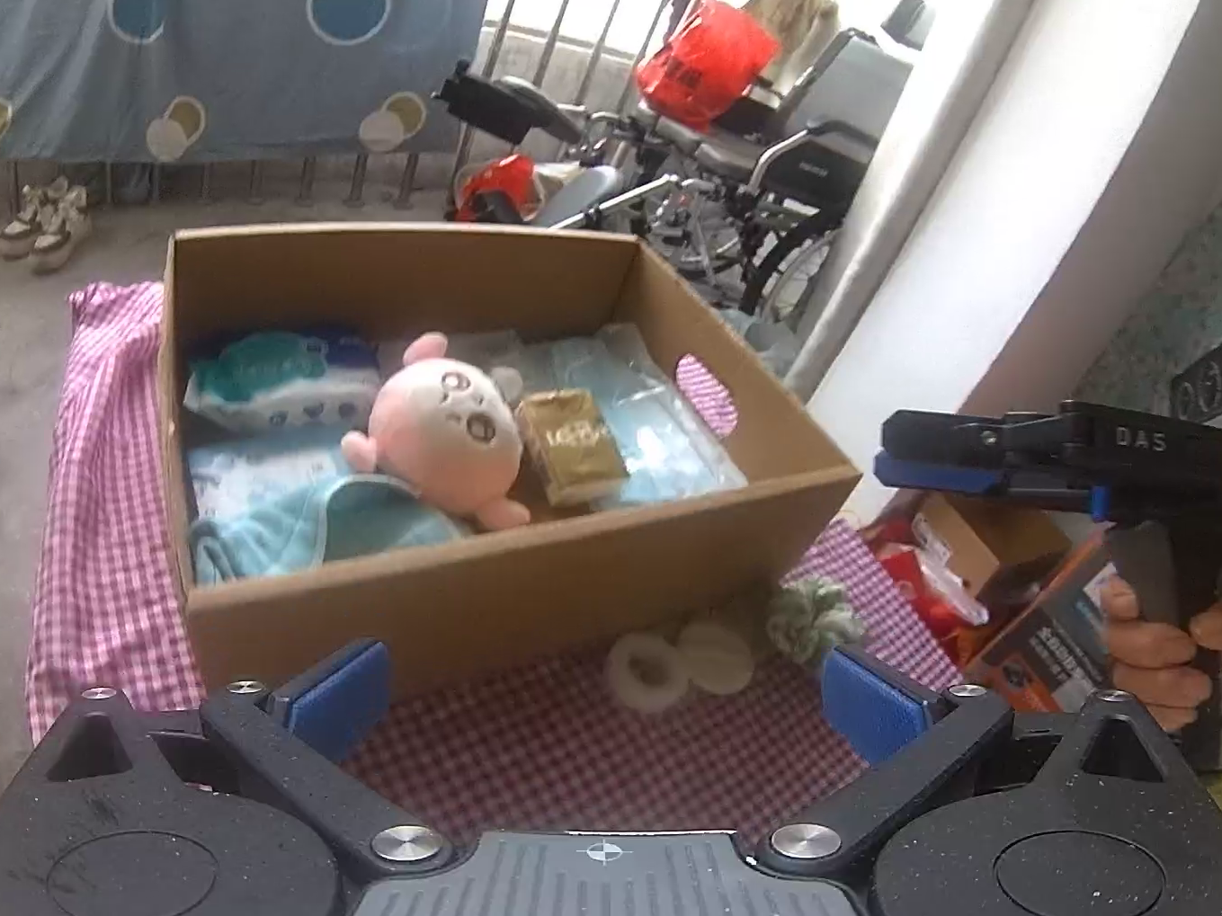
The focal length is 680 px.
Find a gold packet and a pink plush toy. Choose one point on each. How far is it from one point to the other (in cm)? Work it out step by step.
Gold packet: at (570, 447), depth ≈ 41.4 cm
Pink plush toy: at (449, 429), depth ≈ 35.4 cm
Gap in the image plane ≈ 6.2 cm
Depth gap = 41.4 - 35.4 = 6.0 cm
Straight-line distance = √(gap in the image plane² + depth gap²) = √(6.2² + 6.0²) = 8.6 cm
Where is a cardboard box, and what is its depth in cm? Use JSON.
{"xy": [516, 600], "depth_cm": 28.6}
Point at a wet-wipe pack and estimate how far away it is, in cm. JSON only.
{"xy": [282, 384], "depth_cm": 36.8}
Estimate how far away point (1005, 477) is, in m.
0.209
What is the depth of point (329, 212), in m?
1.565
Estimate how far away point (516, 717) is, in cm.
32.6
